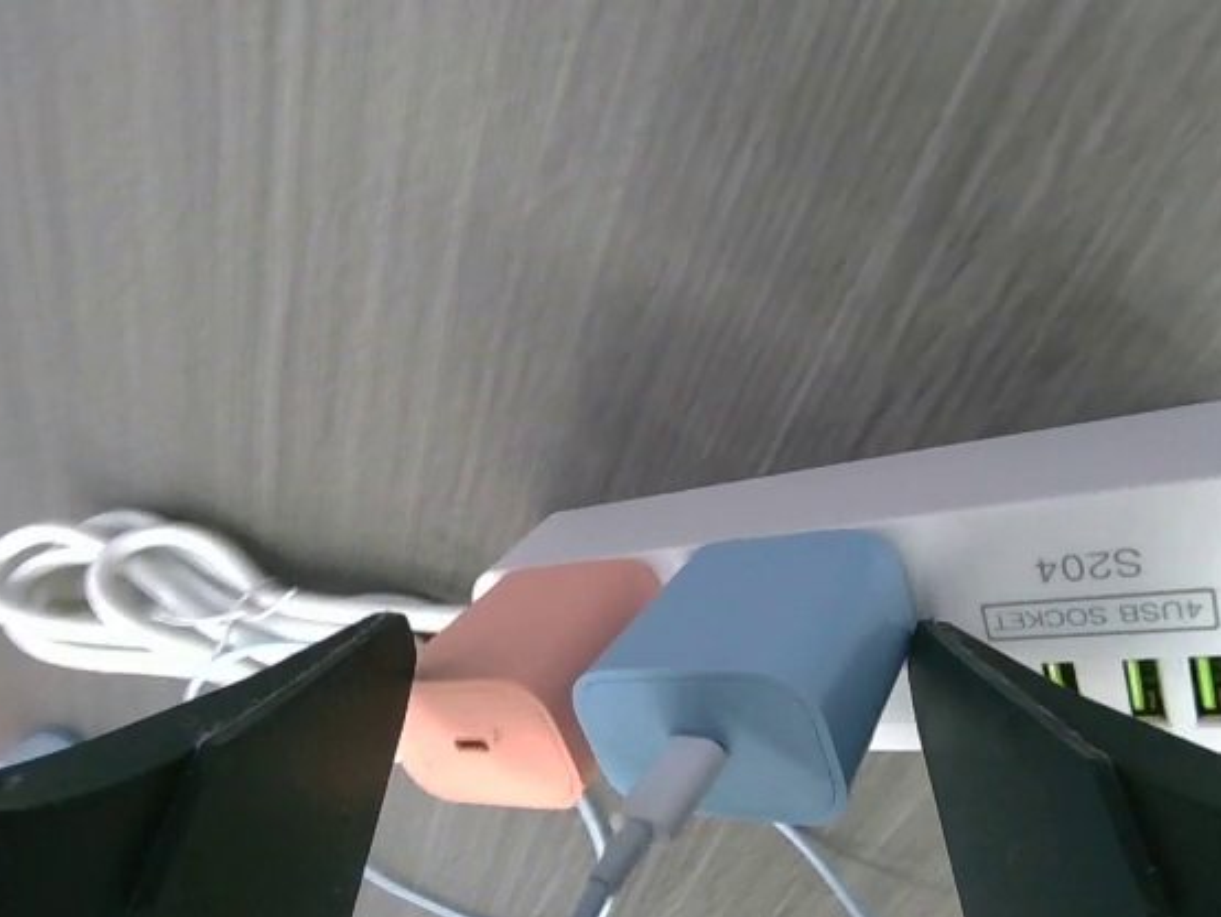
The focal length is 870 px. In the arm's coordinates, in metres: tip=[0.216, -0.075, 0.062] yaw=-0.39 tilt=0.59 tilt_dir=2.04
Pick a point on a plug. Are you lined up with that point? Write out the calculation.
Plug: at (490, 737)
Spot straight below the gripper: (657, 632)
Gap right in the image ~ -0.019 m
Gap up in the image ~ -0.013 m
Image right, in the arm's axes = (cos(yaw), sin(yaw)) = (cos(-0.39), sin(-0.39)) = (0.925, -0.380)
Image up, in the arm's axes = (-sin(yaw), cos(yaw)) = (0.380, 0.925)
Move = gap right * image right + gap up * image up = -0.019 * (0.925, -0.380) + (-0.013) * (0.380, 0.925) = (-0.023, -0.005) m
New position = tip + move = (0.216, -0.075) + (-0.023, -0.005) = (0.193, -0.080) m
Distance to move = sqrt((-0.023)**2 + (-0.005)**2) = 0.024 m
Lined up (within 0.02 m)? 0.024 >= 0.02, so no
